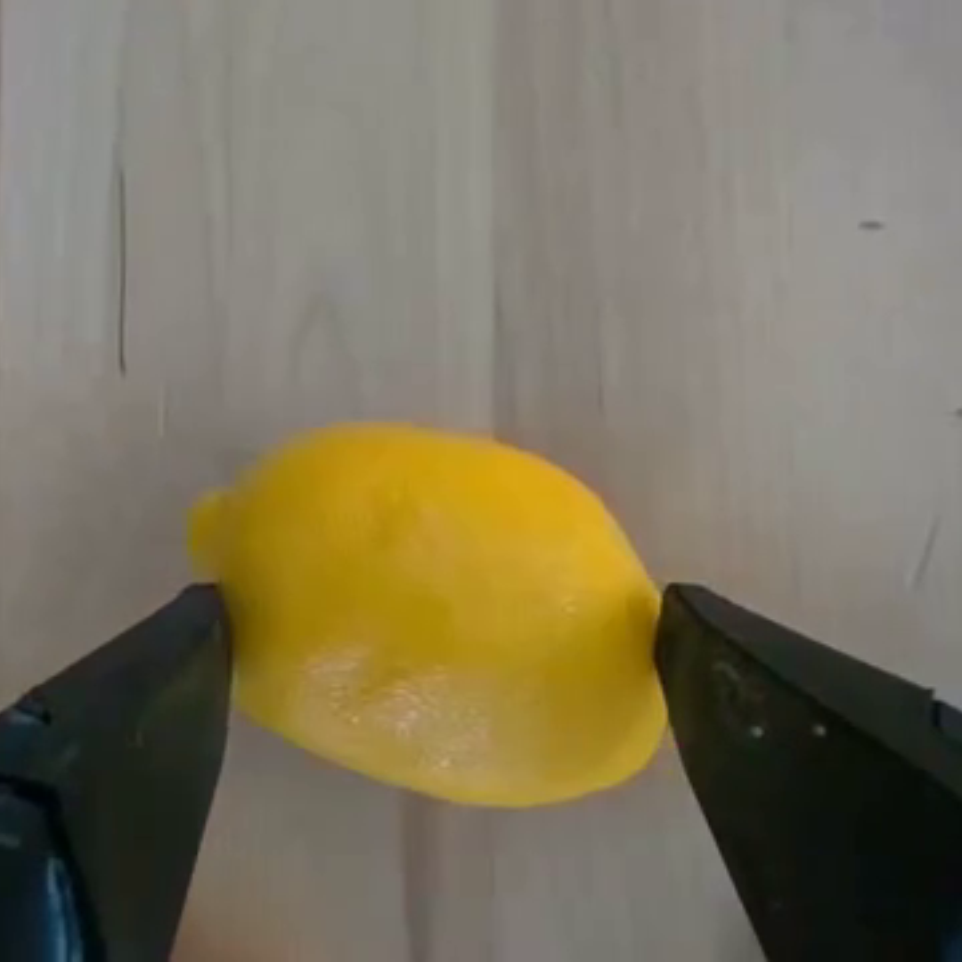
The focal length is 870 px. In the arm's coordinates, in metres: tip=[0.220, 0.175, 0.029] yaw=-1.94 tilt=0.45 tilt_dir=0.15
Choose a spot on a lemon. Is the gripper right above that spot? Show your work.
Lemon: at (436, 589)
Spot straight below the gripper: (452, 625)
Offset right in the image: about -0.002 m
Offset up in the image: about 0.005 m
Image right, in the arm's axes = (cos(yaw), sin(yaw)) = (cos(-1.94), sin(-1.94)) = (-0.361, -0.933)
Image up, in the arm's axes = (-sin(yaw), cos(yaw)) = (0.933, -0.361)
Move = offset right * image right + offset up * image up = -0.002 * (-0.361, -0.933) + 0.005 * (0.933, -0.361) = (0.005, 0.000) m
New position = tip + move = (0.220, 0.175) + (0.005, 0.000) = (0.225, 0.175) m
Distance to move = sqrt(0.005^2 + 0.000^2) = 0.005 m
Lined up (within 0.02 m)? 0.005 < 0.02, so yes
